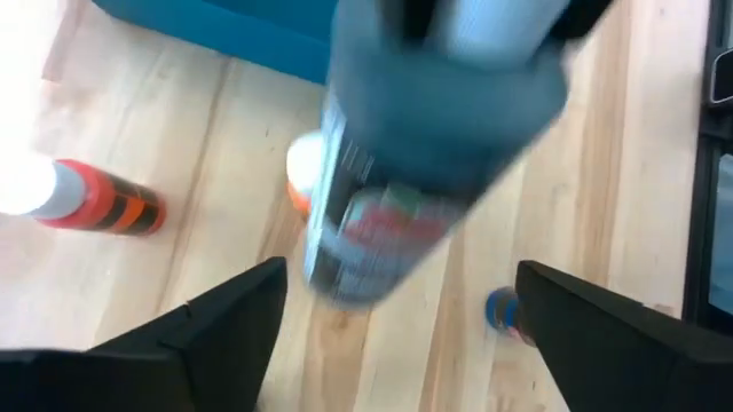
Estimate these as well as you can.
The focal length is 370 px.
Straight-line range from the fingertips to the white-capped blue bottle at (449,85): 6.4 cm.
